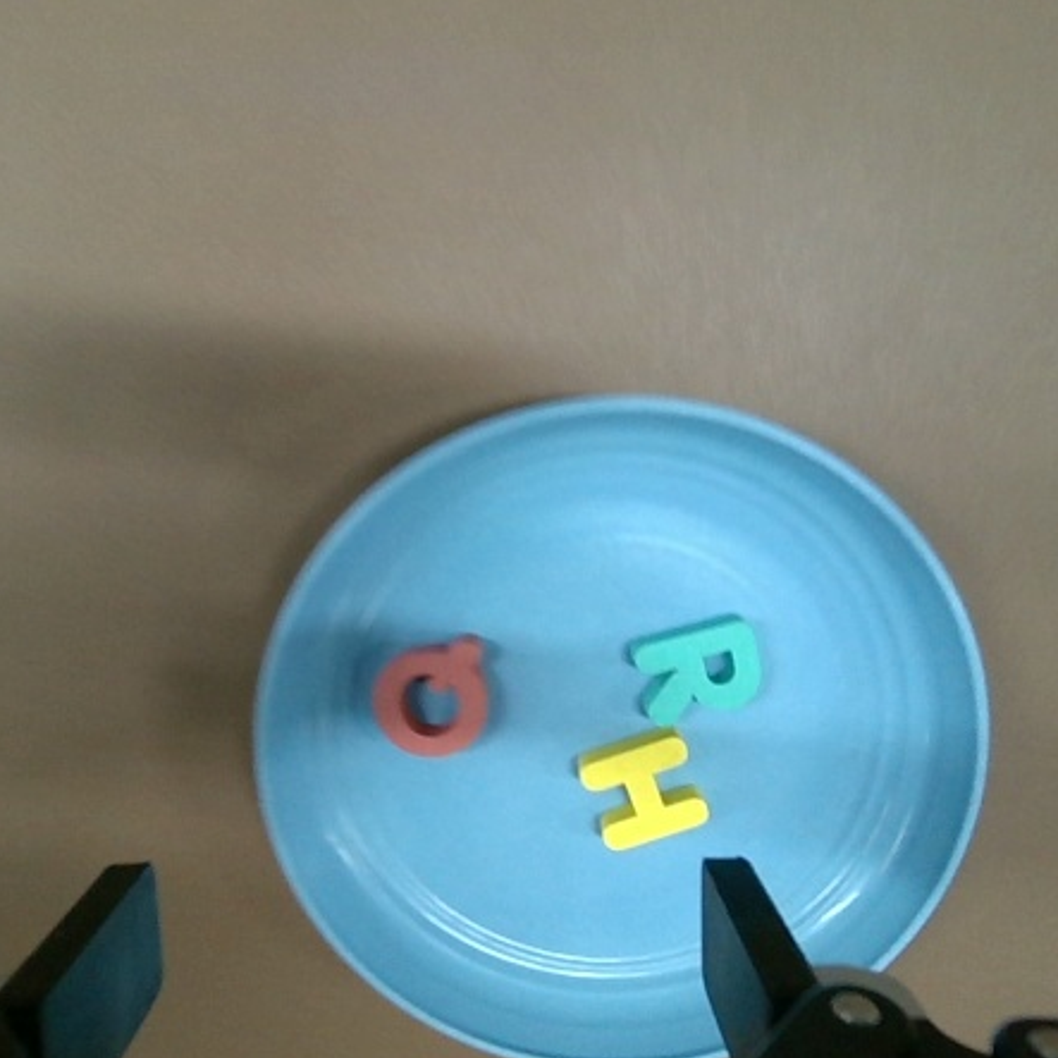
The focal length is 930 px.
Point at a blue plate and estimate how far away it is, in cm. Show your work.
Location: (844, 677)
Opposite edges: (304, 904), (932, 553)
Apparent size = √((932 − 304)² + (904 − 553)²) = 719 px
True size ≈ 19.6 cm
Depth = focal length × true size ÷ apparent size = 930 × 19.6 ÷ 719 = 25.4 cm
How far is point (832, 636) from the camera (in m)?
0.258
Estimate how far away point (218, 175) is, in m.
0.244
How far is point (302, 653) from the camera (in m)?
0.250
